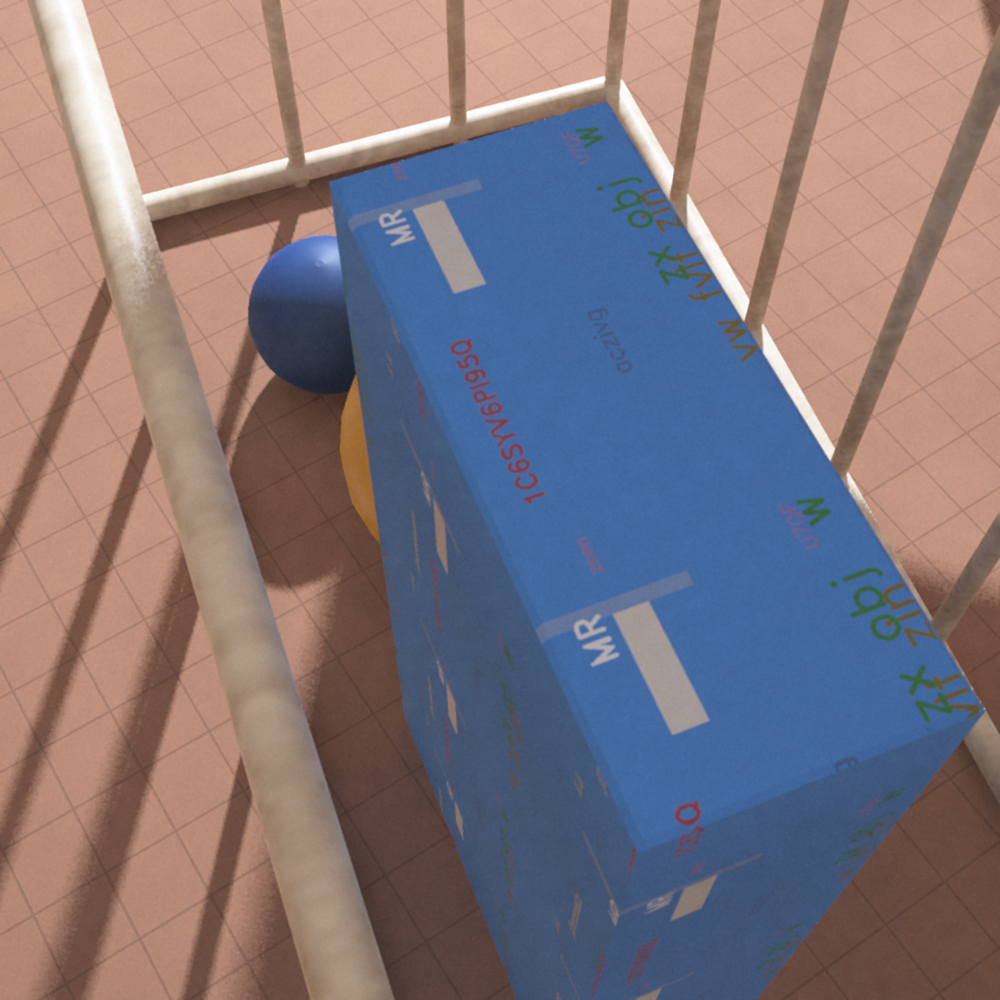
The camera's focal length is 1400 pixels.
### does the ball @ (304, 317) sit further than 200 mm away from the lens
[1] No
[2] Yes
2

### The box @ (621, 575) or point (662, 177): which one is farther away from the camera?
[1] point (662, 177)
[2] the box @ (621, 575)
1

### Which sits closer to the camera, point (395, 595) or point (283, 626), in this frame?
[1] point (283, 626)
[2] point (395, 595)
2

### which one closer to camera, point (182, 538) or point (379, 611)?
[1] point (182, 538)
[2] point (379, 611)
1

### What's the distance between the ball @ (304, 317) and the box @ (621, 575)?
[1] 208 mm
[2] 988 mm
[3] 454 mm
1

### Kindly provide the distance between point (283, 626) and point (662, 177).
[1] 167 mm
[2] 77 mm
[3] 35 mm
1

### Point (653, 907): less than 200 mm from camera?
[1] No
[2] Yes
2

